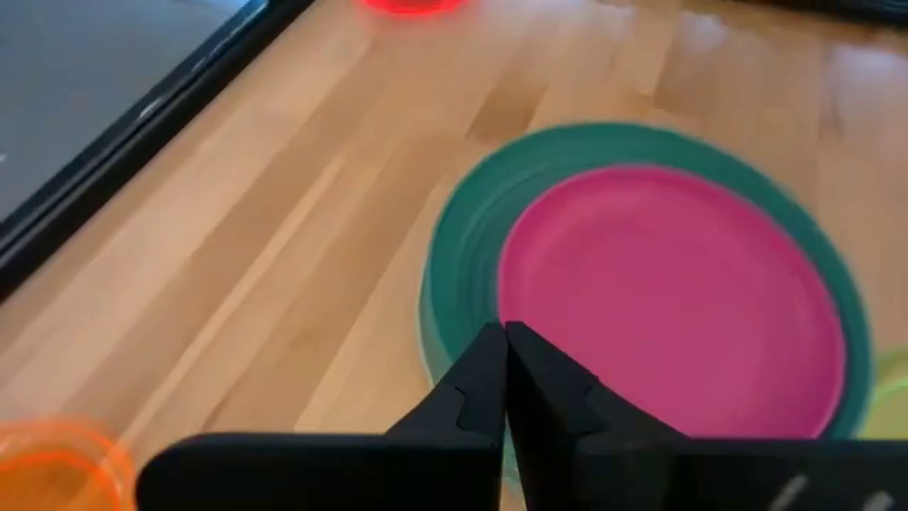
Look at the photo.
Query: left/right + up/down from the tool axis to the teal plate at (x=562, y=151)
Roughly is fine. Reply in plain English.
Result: Move 6cm to the right and 2cm up to align with the teal plate.
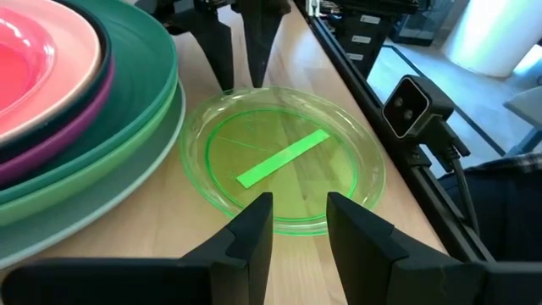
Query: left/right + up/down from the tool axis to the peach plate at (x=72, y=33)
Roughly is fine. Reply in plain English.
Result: Move 14cm to the left and 7cm up to align with the peach plate at (x=72, y=33).
